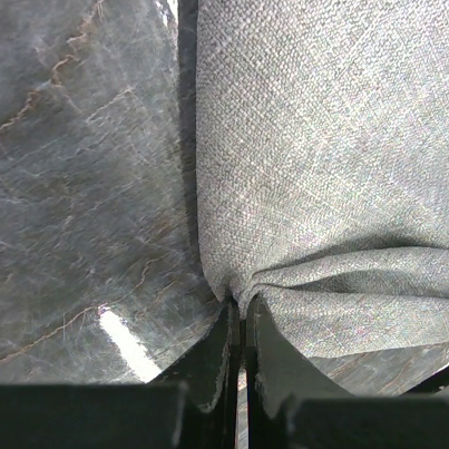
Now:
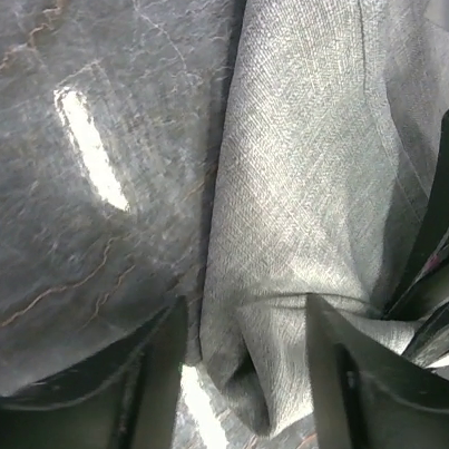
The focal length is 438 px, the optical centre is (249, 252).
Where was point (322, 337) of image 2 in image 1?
on the gripper
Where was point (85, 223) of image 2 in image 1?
[121, 249]
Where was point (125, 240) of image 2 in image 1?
[163, 261]
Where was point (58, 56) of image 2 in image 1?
[87, 88]
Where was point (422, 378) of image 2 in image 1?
on the gripper
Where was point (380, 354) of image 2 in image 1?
on the gripper
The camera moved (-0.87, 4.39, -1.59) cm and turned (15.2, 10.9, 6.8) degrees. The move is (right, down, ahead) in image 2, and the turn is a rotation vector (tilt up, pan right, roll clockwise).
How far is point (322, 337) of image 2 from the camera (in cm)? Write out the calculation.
In image 1: it moves with the camera, so can't triangulate
Depth by eye ≈ 11.4 cm
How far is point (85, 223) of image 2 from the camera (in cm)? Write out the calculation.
In image 1: (121, 249)
Lens distortion: small
Without the rotation = (121, 249) rotated by (-15.2, -10.9, -6.8) degrees = (24, 395)
Shift in y = 395 - 223 = 172 px
Pixels from centre = 395 - 252 = 143 px
Depth = (focal length × move down - pixels from centre × move ahead) / shift = (438 × 4.39 - 143 × (-1.59)) / 172 = (1922.82 - (-227.37)) / 172 = 2150.19 / 172 = 12.5 cm
